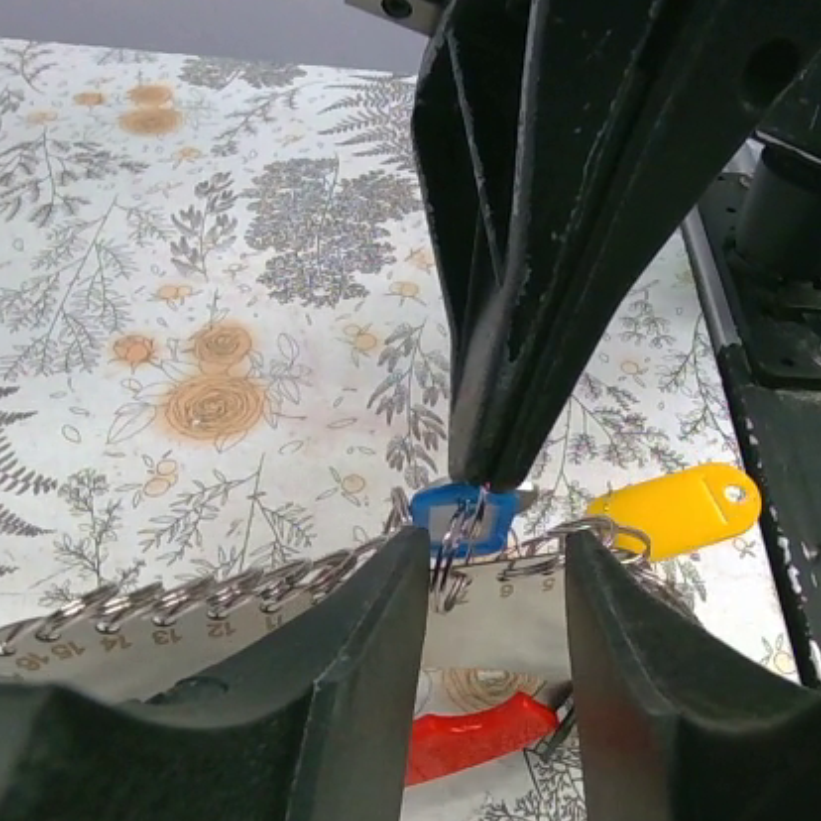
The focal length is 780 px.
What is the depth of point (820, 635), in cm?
28.3
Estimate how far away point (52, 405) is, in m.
0.326
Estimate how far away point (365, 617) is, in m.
0.097
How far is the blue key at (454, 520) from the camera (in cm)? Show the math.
True size ≈ 1.9 cm
Edges: (413, 520), (512, 520)
Size in the image = 512 - 413 = 99 px
Distance from the camera = focal length * true size / size in the image = 780 * 1.9 / 99 = 15.0 cm
